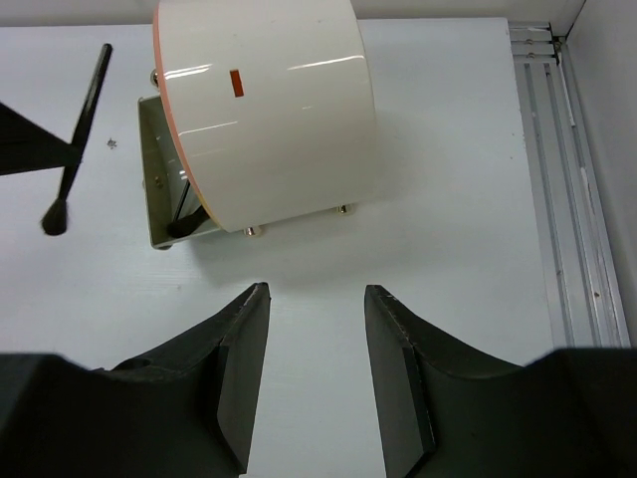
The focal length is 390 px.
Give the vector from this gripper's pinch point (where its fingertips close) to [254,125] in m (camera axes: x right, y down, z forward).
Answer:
(-0.050, -0.112, 0.173)

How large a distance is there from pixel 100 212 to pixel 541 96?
682 mm

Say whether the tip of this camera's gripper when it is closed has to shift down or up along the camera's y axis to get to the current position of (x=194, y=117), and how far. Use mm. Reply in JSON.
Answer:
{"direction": "up", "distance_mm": 117}

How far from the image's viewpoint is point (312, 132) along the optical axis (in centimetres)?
33.5

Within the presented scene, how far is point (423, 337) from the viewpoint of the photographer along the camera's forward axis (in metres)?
0.091

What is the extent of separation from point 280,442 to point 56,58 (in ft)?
2.433

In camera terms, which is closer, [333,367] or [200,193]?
[200,193]

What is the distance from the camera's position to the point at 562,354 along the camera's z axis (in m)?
0.035

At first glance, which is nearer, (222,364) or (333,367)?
(222,364)

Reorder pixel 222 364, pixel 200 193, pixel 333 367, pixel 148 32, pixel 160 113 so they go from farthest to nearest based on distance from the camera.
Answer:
pixel 148 32, pixel 160 113, pixel 333 367, pixel 200 193, pixel 222 364

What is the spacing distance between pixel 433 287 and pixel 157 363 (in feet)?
1.458

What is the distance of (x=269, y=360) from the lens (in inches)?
18.23

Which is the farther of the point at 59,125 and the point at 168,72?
the point at 59,125

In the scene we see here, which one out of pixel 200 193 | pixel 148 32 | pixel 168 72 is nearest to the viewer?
pixel 168 72

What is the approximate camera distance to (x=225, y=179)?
345 mm

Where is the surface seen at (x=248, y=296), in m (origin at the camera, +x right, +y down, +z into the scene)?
(-0.022, 0.019, 0.130)

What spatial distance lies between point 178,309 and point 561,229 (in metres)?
0.506

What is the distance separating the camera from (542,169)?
540mm

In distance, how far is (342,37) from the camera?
31.6cm

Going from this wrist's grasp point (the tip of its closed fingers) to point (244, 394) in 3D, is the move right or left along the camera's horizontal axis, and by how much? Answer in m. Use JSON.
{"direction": "left", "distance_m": 0.020}

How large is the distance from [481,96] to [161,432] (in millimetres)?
634

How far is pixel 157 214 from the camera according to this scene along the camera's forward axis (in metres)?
0.462

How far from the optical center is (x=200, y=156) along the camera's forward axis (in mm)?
325

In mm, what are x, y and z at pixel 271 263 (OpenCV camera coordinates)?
(-57, 34, 509)

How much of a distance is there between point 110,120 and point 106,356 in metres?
0.369

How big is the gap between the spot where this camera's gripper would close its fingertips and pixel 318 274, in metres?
0.351

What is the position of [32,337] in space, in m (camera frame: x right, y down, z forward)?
(-0.365, 0.129, 0.501)
